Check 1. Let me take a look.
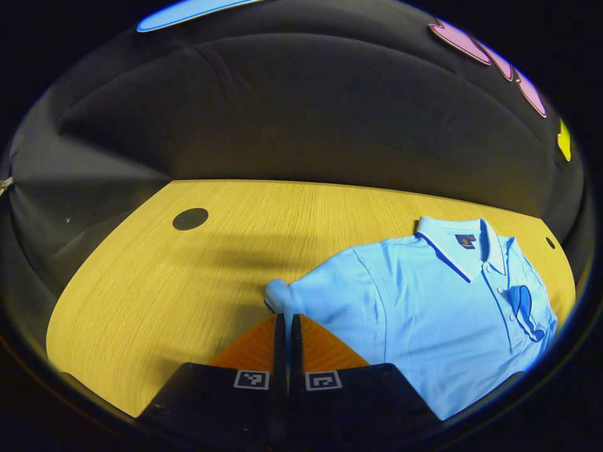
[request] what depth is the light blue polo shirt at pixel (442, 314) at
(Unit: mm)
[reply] 138
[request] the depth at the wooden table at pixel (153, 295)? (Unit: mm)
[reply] 135
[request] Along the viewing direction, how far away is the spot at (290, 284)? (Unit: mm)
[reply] 165
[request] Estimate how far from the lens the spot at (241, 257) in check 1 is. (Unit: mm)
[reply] 184
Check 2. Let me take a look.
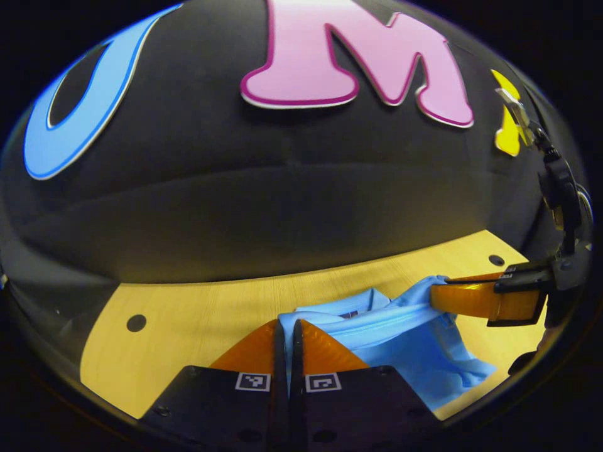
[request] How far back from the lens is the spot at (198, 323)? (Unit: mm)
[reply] 269
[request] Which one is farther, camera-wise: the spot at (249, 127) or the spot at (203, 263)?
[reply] spot at (203, 263)
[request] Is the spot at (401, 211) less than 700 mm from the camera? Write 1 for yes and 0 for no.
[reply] 1
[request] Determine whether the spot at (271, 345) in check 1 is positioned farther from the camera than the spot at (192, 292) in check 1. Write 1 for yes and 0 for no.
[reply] 0
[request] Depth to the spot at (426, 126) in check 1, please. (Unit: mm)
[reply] 201
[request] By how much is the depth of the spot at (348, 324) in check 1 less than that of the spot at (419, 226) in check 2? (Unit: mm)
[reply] 194
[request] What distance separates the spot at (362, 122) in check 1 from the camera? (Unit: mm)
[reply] 216
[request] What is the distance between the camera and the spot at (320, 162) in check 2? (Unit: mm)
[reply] 217
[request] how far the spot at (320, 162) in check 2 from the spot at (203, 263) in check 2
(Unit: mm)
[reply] 256
